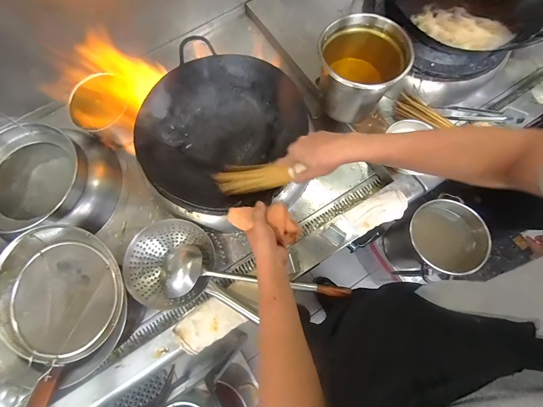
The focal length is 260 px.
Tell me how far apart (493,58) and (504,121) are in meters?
0.193

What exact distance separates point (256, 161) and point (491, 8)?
2.990 feet

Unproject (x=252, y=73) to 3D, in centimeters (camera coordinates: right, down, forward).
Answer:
(-5.2, -35.9, 72.4)

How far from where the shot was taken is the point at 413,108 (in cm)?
80.8

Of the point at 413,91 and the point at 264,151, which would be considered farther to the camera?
the point at 413,91

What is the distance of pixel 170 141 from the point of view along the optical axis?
2.377 ft

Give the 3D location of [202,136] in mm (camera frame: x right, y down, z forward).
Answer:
(-194, -188, 731)

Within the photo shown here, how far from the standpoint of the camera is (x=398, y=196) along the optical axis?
0.749 meters

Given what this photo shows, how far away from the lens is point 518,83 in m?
0.879

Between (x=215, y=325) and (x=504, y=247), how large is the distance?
152.8cm

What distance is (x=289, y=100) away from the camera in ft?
2.355

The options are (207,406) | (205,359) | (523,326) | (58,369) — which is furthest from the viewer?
(205,359)

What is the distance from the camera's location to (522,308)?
0.751ft

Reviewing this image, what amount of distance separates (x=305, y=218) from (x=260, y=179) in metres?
0.277

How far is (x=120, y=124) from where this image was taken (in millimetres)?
657

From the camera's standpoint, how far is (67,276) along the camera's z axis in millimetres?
610

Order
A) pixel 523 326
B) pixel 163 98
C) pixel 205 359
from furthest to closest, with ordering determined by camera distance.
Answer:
pixel 205 359
pixel 163 98
pixel 523 326

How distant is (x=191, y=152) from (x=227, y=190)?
19.1 centimetres

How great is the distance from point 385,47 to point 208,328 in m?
0.881

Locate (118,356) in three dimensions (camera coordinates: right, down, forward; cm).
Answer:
(-41.4, 41.5, 70.8)

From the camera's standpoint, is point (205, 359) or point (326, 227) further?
point (205, 359)

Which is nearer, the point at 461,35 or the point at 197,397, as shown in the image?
the point at 197,397

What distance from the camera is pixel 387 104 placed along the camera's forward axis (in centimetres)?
87.1
